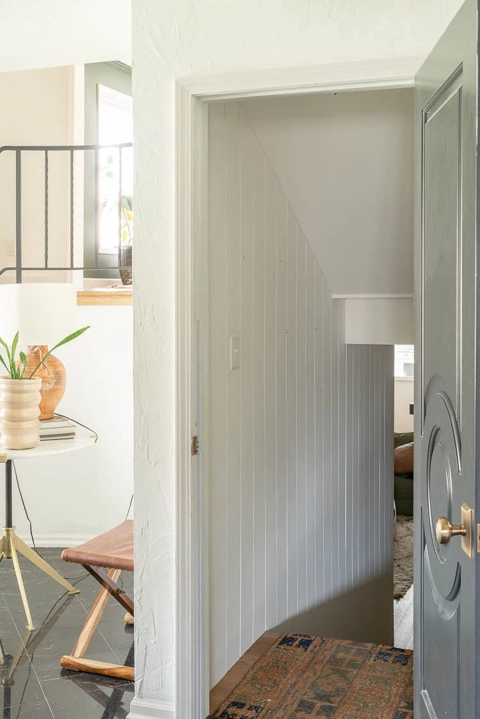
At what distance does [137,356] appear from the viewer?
7.59 feet

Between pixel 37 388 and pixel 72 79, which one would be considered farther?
pixel 72 79

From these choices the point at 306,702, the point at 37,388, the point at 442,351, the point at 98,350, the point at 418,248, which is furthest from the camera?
the point at 98,350

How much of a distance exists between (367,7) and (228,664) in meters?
2.18

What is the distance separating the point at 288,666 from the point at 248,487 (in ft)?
2.19

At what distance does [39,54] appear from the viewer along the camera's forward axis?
9.71 ft

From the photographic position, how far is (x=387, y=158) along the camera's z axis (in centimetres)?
279

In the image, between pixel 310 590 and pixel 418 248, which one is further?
pixel 310 590

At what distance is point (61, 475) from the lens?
14.4 ft

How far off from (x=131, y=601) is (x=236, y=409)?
1.07m

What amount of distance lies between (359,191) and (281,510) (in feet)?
4.48

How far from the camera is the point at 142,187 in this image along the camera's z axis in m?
2.27

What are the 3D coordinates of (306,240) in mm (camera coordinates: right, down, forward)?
(309, -551, 3326)

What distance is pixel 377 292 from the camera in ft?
11.8

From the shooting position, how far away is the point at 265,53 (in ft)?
6.97

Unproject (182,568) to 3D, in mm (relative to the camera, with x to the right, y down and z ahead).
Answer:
(-182, 659, 2264)

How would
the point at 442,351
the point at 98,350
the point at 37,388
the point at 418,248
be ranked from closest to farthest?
the point at 442,351, the point at 418,248, the point at 37,388, the point at 98,350

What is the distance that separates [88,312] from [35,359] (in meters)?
0.83

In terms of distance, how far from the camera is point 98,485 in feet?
14.3

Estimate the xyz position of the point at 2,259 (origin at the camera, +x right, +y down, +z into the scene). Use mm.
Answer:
(-1486, -628, 4512)

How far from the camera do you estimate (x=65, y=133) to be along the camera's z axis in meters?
4.73

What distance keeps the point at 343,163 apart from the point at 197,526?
152cm

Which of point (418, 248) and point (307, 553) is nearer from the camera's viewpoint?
point (418, 248)
